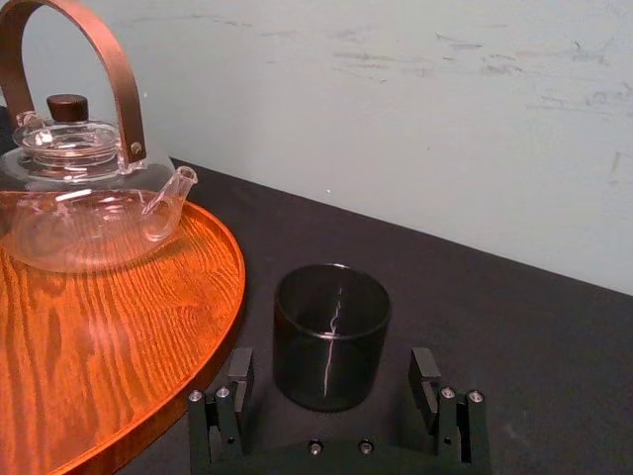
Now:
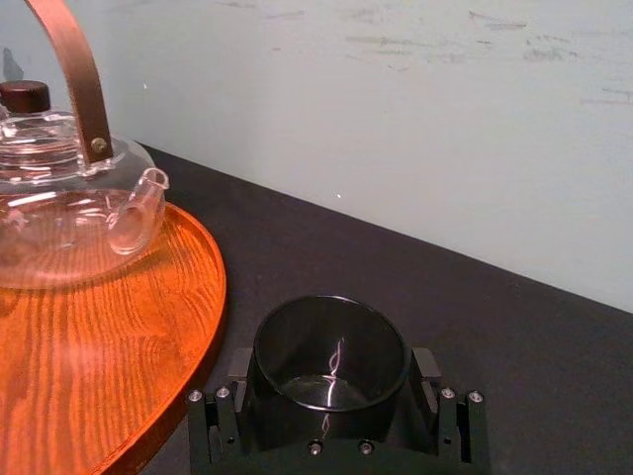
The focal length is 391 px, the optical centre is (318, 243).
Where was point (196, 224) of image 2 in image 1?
[210, 216]
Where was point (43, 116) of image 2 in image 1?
[82, 124]
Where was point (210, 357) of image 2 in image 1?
[238, 319]
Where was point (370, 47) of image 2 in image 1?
[354, 61]
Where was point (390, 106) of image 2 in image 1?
[372, 111]
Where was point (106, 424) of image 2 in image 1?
[163, 369]
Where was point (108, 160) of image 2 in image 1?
[140, 161]
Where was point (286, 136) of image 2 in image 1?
[280, 138]
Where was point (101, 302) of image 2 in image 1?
[137, 281]
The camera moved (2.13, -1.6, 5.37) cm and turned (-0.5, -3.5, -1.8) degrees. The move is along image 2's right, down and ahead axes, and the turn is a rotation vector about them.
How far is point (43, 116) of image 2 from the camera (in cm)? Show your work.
Match in image 1: (82, 124)
Lens distortion: small
With the camera's turn undone = (82, 124) rotated by (0.5, 3.5, 1.8) degrees = (117, 118)
Shift in x = 117 - 43 = 74 px
Pixels from centre = 117 - 318 = -201 px
Depth = (focal length * move right - pixels from centre * move ahead) / shift = (391 * 2.13 - (-201) * 5.37) / 74 = (832.83 - (-1079.37)) / 74 = 1912.2 / 74 = 25.8 cm
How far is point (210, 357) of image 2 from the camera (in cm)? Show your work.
Match in image 1: (238, 319)
Lens distortion: small
With the camera's turn undone = (238, 319) rotated by (0.5, 3.5, 1.8) degrees = (260, 313)
Shift in x = 260 - 210 = 50 px
Pixels from centre = 260 - 318 = -58 px
Depth = (focal length * move right - pixels from centre * move ahead) / shift = (391 * 2.13 - (-58) * 5.37) / 50 = (832.83 - (-311.46)) / 50 = 1144.29 / 50 = 22.9 cm
